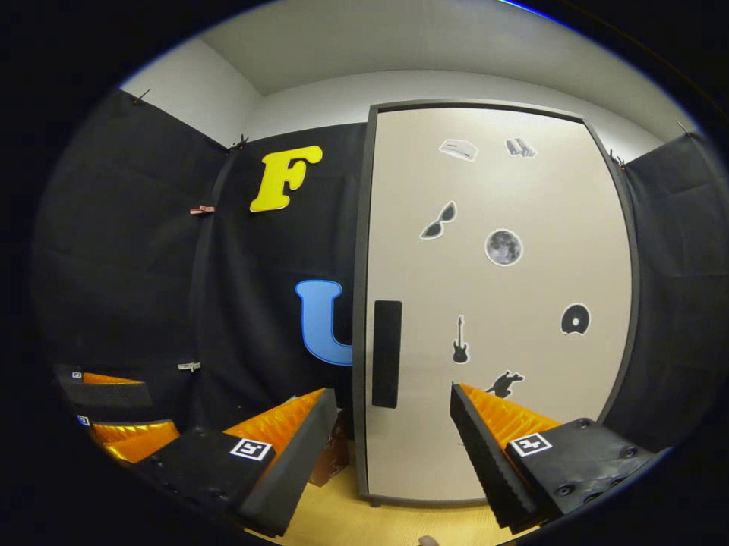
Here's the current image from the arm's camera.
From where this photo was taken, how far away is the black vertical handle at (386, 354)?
0.258 m

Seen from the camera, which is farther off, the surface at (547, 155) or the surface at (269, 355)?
The surface at (269, 355)

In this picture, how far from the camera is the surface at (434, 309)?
0.266 m

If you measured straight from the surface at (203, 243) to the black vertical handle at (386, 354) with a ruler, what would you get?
0.935 m

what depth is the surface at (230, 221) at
0.850 m

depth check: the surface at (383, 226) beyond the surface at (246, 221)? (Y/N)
N

